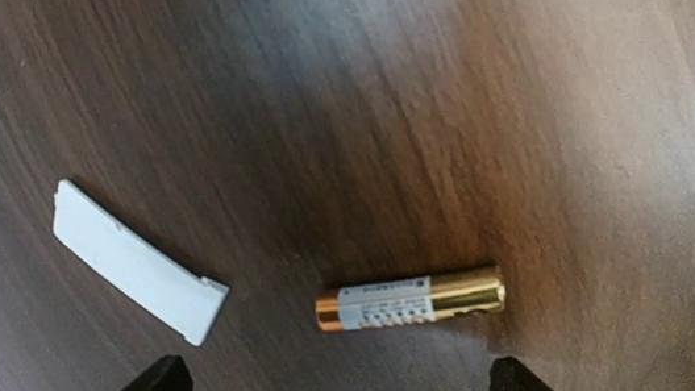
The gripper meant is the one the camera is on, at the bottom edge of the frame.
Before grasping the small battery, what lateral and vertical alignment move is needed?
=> right: 2.2 centimetres, up: 2.0 centimetres
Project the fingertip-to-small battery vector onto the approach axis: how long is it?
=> 0.8 centimetres
